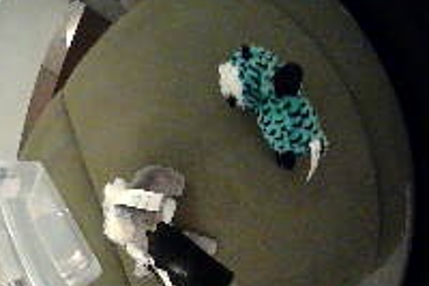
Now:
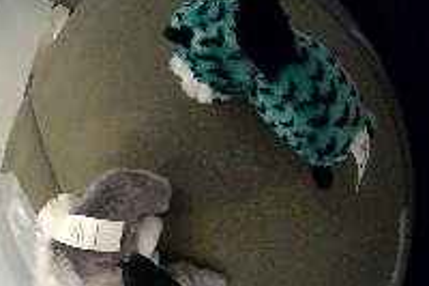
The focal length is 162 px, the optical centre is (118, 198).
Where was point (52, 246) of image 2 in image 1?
[117, 207]
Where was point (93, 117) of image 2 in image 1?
[128, 124]
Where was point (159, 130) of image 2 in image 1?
[179, 142]
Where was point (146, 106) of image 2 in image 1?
[171, 124]
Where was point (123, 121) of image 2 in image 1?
[153, 132]
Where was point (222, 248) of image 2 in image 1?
[214, 223]
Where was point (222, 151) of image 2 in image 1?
[218, 160]
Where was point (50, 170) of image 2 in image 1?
[81, 161]
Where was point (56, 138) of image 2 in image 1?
[91, 136]
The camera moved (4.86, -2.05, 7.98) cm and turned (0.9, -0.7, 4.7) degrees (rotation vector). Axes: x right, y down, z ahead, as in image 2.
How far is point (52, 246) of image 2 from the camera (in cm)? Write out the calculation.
In image 1: (117, 207)
Lens distortion: small
Without the rotation = (117, 207) rotated by (-0.9, 0.7, -4.7) degrees = (120, 210)
Shift in x = 120 - 52 = 68 px
Pixels from centre = 120 - 118 = 2 px
Depth = (focal length * move right - pixels from centre * move ahead) / shift = (162 * 4.86 - 2 * 7.98) / 68 = (787.32 - 15.96) / 68 = 771.36 / 68 = 11.3 cm
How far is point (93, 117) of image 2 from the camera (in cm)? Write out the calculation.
In image 1: (128, 124)
Lens distortion: too large to triangulate
Depth by eye ~ 22.5 cm
